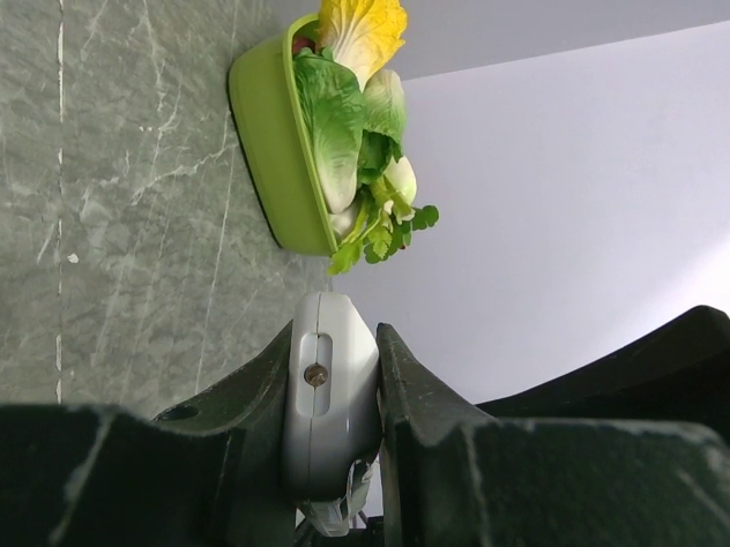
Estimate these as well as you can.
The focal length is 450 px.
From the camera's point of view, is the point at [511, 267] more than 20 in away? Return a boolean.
True
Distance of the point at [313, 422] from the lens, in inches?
3.7 in
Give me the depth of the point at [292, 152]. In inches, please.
18.2 in
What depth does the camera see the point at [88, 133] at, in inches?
10.5 in
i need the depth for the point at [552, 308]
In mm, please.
786 mm
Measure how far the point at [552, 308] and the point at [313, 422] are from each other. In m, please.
0.770 m
